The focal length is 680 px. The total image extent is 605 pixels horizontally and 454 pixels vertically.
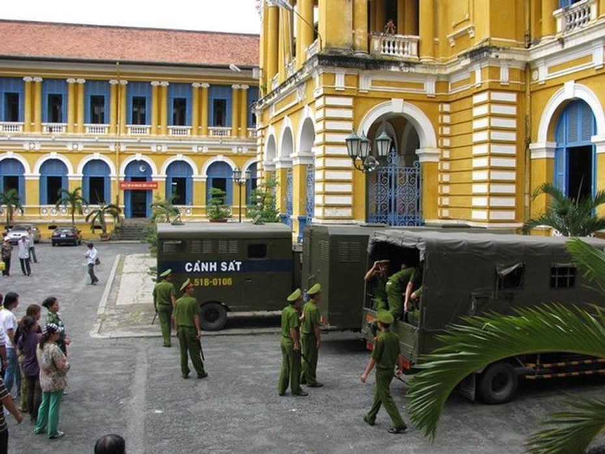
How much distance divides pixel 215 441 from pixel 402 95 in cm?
1391

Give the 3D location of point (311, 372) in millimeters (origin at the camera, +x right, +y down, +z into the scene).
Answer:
(133, 2210, 10305)

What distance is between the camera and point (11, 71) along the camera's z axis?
3906cm

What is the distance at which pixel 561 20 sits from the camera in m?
16.6

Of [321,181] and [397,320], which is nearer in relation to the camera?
[397,320]

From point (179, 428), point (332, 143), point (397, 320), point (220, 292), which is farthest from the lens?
point (332, 143)

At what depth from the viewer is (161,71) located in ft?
134

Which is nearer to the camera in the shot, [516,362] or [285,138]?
[516,362]

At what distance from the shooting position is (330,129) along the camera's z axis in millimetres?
18812

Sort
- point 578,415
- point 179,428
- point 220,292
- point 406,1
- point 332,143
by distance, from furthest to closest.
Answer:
point 406,1 > point 332,143 > point 220,292 > point 179,428 > point 578,415

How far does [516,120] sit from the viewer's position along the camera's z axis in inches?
709

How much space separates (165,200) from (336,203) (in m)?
20.3

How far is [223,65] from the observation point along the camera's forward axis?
41000mm

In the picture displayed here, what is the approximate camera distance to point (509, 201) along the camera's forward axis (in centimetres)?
1816

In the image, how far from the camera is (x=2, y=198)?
3778 centimetres

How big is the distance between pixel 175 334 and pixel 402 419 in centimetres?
710

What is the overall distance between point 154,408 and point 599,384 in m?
6.76

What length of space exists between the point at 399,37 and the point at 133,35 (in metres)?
27.7

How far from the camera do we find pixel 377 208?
64.5 ft

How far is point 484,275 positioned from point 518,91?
988 cm

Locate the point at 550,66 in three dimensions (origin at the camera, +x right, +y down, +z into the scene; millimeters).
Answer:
(6286, -4078, 17172)

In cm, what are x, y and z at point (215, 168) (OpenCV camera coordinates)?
(-538, -360, 4197)
